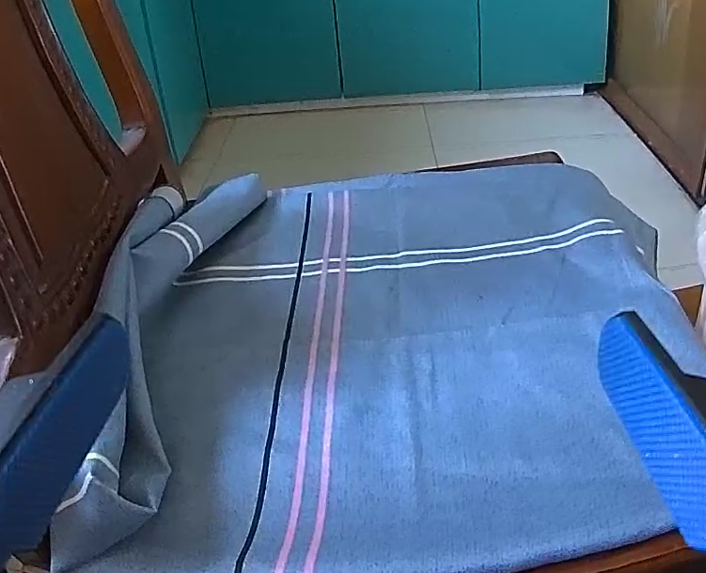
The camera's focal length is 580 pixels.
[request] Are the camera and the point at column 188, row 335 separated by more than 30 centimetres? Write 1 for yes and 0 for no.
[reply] 1
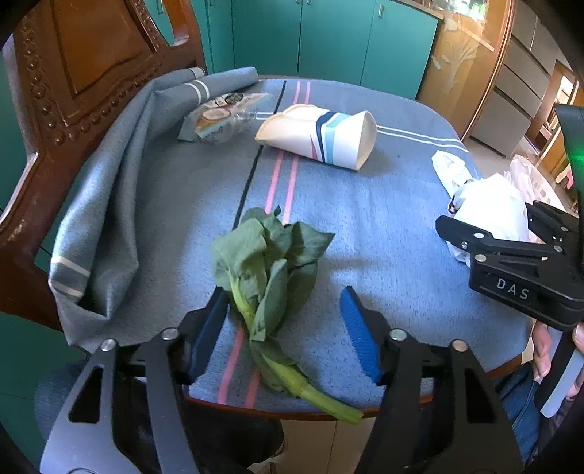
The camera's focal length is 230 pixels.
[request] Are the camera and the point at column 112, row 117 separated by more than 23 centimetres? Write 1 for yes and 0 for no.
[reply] 0
